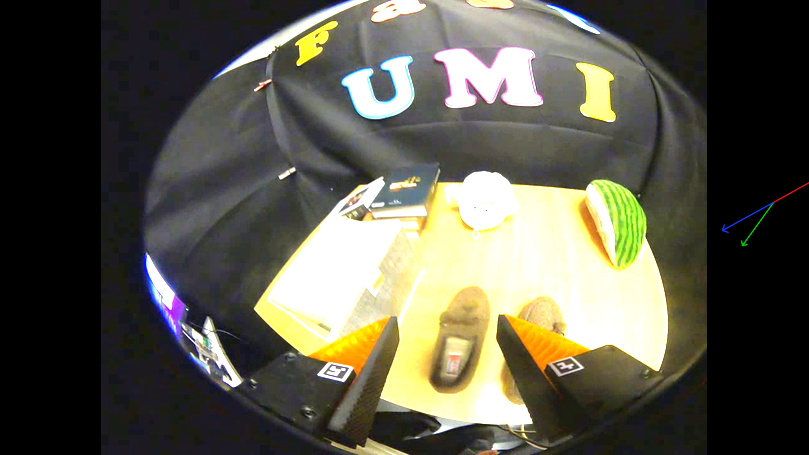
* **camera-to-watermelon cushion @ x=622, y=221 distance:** 25.9 centimeters
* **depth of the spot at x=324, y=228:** 46.6 centimeters
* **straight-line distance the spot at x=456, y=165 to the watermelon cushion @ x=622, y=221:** 66.6 centimeters
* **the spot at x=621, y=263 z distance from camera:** 25.7 centimeters
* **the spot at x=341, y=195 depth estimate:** 115.1 centimeters
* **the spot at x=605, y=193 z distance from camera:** 31.2 centimeters
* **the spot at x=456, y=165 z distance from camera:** 80.9 centimeters
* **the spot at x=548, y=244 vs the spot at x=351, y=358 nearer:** the spot at x=351, y=358
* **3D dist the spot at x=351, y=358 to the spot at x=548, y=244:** 50.3 centimeters
